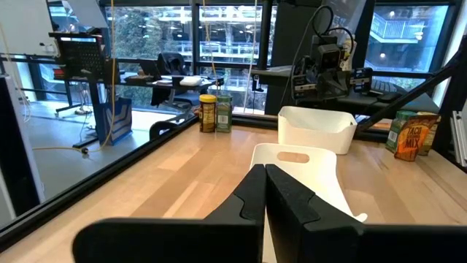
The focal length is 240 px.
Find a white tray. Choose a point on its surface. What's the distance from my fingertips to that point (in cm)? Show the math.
Where the fingertips would meet: at (257, 175), depth: about 11.0 cm
White tray: at (330, 135), depth: about 56.0 cm
Forward = object depth - fingertip depth = 56.0 - 11.0 = 45.0 cm
Right of the fingertips: about 21.4 cm
Down from the fingertips: about -1.5 cm
Distance = sqrt(forward^2 + right^2 + down^2) = sqrt(45.0^2 + 21.4^2 + (-1.5)^2) = 49.9 cm
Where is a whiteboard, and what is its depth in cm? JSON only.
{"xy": [25, 17], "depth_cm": 318.9}
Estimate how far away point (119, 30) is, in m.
3.385
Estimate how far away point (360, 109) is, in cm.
96.4
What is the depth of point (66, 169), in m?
2.136
